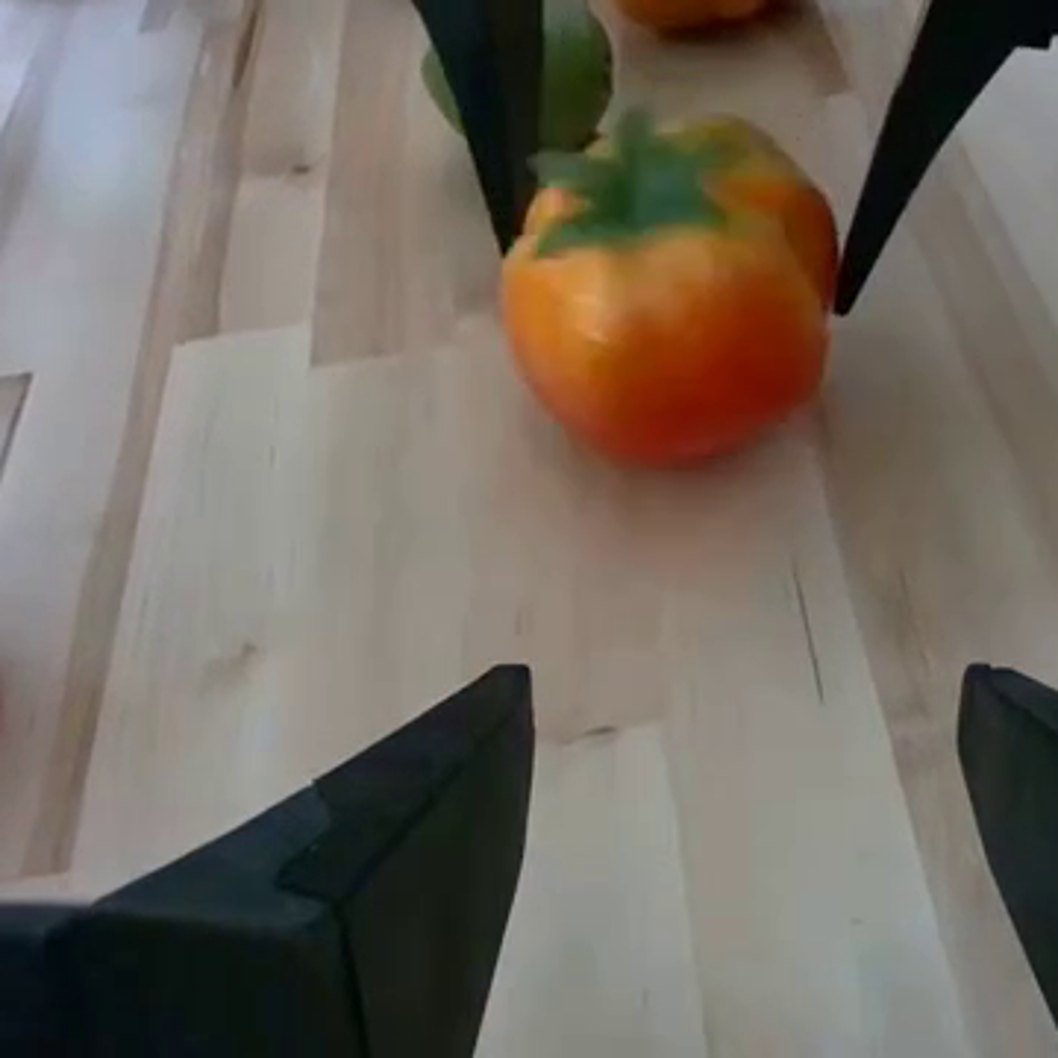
Estimate depth: the orange-red tomato at (x=671, y=263).
Answer: 20 cm
How much is the width of the orange-red tomato at (x=671, y=263)?
Answer: 7 cm
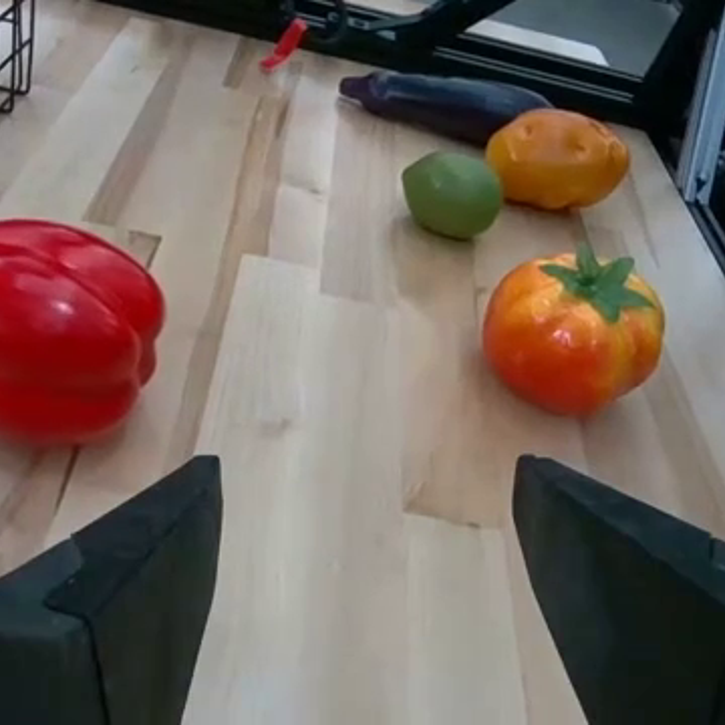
Estimate depth: the red pepper at (x=31, y=303).
Answer: 21 cm
How much is the width of the orange tomato at (x=572, y=333)?
Answer: 8 cm
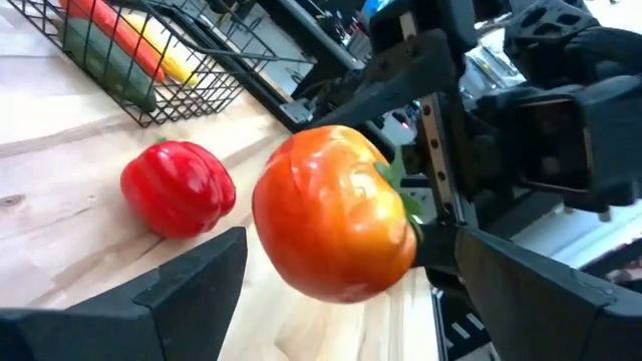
Estimate depth: the orange-red tomato.
Answer: 11 cm
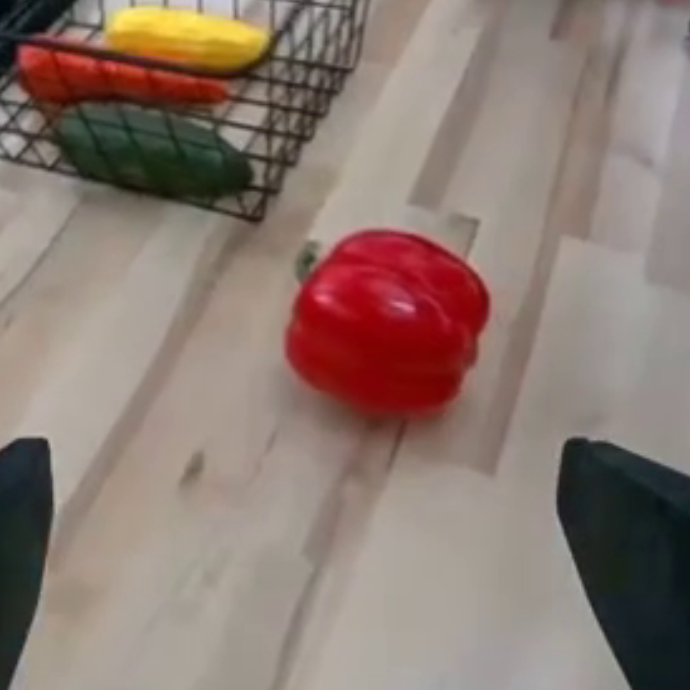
Estimate depth: the red pepper at (x=394, y=305).
Answer: 34 cm
